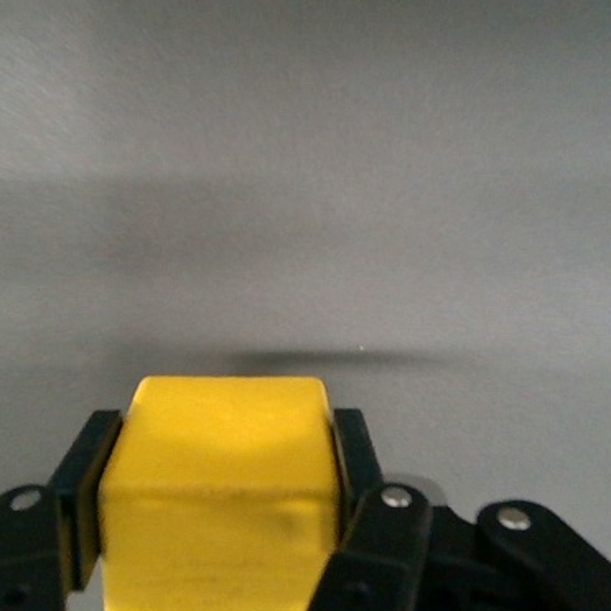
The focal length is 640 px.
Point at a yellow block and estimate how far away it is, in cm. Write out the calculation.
Location: (219, 486)
Edges: (99, 498), (338, 498)
Apparent size = 338 − 99 = 239 px
Real size ≈ 4.6 cm
Distance = focal length × real size ÷ apparent size = 640 × 4.6 ÷ 239 = 12.3 cm
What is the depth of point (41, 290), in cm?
20.6
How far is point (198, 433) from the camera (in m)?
0.137
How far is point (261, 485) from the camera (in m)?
0.122
